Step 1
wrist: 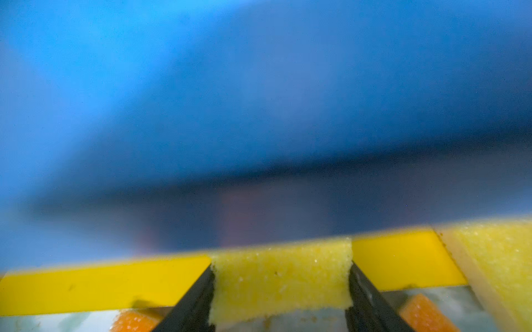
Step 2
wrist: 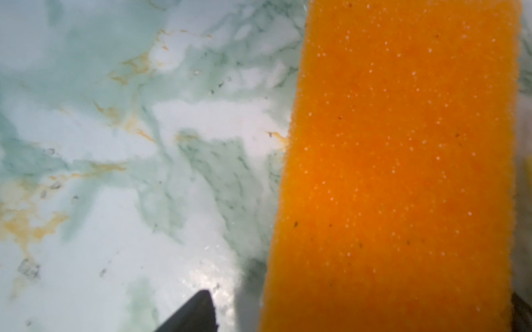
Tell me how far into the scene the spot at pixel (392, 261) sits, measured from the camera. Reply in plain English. It's roughly 8.4 centimetres from the lens.
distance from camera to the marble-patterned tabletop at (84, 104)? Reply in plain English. Looks like 15.3 centimetres.
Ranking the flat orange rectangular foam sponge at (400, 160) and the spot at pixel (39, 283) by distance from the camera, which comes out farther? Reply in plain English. Looks like the spot at pixel (39, 283).
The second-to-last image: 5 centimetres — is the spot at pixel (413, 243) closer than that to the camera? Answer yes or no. No
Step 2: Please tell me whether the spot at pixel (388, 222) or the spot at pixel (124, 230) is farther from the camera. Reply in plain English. Looks like the spot at pixel (124, 230).
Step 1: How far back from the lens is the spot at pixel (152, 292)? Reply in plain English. Around 13.5 centimetres.
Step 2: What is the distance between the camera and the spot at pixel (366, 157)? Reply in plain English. 9.1 centimetres or so.
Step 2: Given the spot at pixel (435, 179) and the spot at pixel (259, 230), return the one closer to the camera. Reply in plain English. Looks like the spot at pixel (435, 179).
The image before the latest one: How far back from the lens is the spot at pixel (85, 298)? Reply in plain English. 14.1 centimetres.
